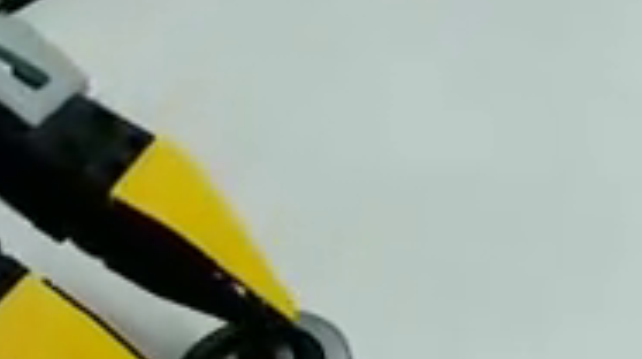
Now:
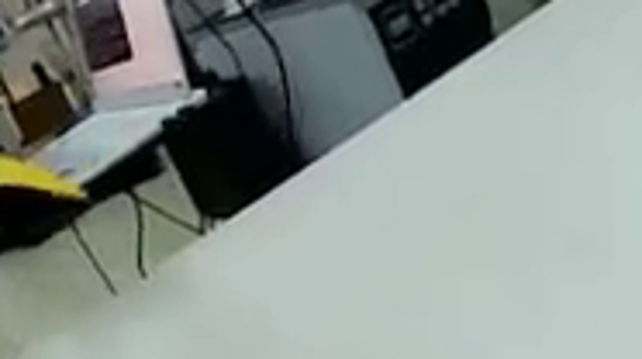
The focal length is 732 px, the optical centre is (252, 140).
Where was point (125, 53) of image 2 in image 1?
out of view
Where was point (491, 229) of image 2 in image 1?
out of view
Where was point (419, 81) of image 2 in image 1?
out of view
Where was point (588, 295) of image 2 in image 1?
[436, 16]
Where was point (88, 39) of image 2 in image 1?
out of view
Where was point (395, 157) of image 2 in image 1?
out of view
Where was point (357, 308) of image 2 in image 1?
[160, 40]
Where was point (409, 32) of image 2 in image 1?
out of view
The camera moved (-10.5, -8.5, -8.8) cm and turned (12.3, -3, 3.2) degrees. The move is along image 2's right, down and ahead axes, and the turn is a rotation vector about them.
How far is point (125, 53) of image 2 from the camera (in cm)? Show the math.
Same point in image 1: out of view, so can't triangulate
Estimated depth ≈ 97.1 cm
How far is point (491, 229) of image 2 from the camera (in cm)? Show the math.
Same point in image 1: out of view, so can't triangulate
Estimated depth ≈ 52.5 cm
